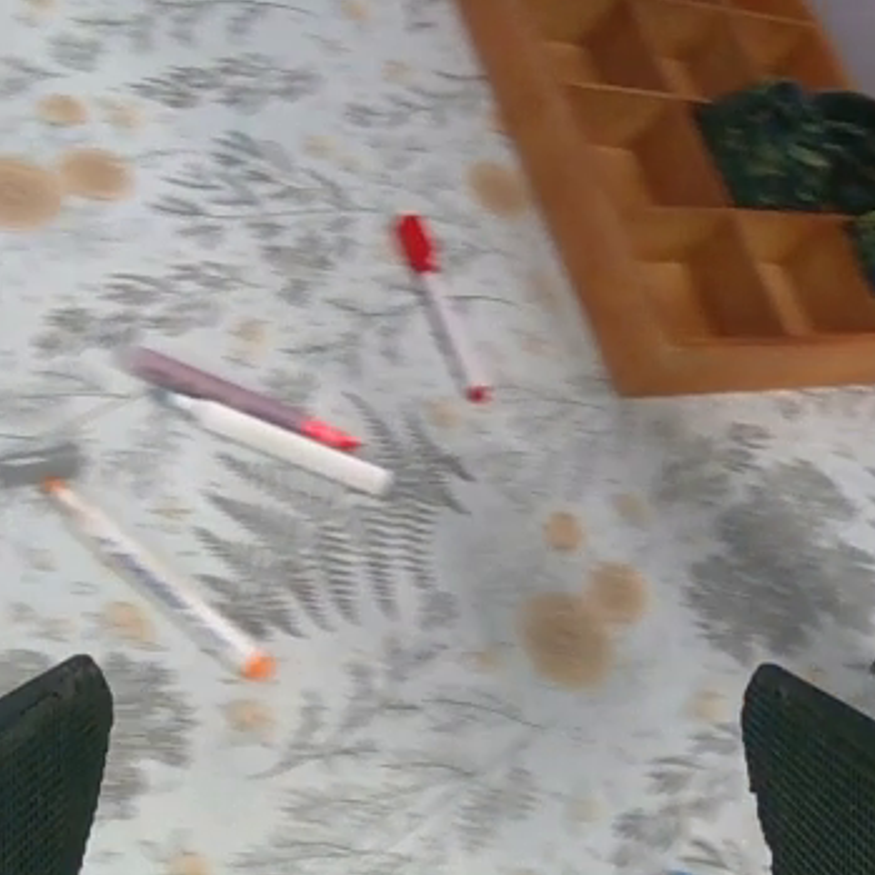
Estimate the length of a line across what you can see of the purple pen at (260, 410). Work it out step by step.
Actual size ≈ 10.3 cm
Opposite edges: (128, 358), (357, 448)
Size in pixels = √((357 - 128)² + (448 - 358)²) = 246 px
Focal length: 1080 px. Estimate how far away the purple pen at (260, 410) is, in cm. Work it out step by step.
Distance = focal length · actual size / size in pixels = 1080 · 10.3 / 246 = 45.2 cm
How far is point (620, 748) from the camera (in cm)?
48.1
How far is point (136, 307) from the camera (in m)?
0.469
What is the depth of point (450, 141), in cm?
60.0
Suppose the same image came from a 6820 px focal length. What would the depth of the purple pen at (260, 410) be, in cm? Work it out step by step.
Distance = focal length · actual size / size in pixels = 6820 · 10.3 / 246 = 285.6 cm
